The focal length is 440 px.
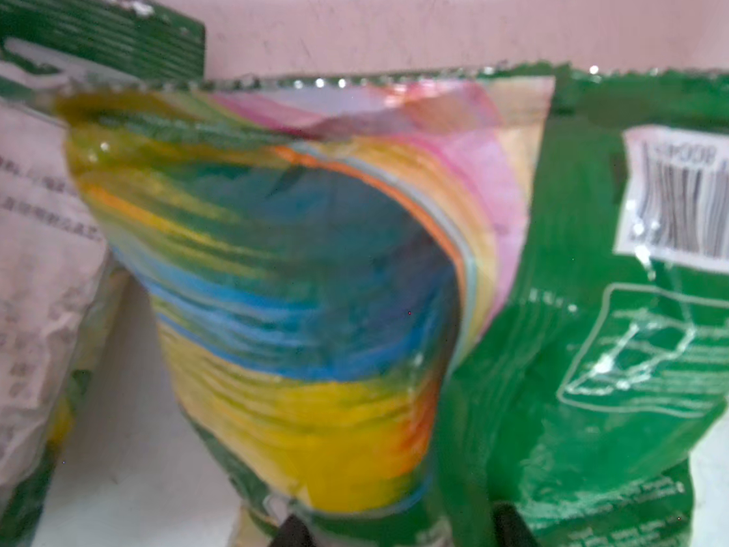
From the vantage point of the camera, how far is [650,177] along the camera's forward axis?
5.7 centimetres

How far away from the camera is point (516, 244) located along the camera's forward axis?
6.0 cm

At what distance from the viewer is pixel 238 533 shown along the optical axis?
10.7 centimetres

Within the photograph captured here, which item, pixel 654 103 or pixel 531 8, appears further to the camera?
pixel 531 8

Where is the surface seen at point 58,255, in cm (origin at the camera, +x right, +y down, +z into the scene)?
(-5.3, -0.3, 8.1)

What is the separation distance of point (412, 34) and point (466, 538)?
0.09 m

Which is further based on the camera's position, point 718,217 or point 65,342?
point 65,342

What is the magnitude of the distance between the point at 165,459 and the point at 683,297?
110 millimetres

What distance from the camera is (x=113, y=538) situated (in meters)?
0.10

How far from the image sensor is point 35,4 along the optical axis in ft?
0.27

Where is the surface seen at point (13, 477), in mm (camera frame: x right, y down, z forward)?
(-57, 32, 74)

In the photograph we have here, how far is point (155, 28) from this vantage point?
0.08m

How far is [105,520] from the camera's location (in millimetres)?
105

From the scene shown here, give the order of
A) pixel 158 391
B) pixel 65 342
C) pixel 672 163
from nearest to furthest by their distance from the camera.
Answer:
pixel 672 163 → pixel 65 342 → pixel 158 391

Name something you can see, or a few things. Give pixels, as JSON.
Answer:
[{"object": "green snack packet", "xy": [543, 351]}]

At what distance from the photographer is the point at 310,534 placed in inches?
2.87

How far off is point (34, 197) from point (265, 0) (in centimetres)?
5.6

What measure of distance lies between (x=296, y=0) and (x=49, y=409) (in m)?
0.09
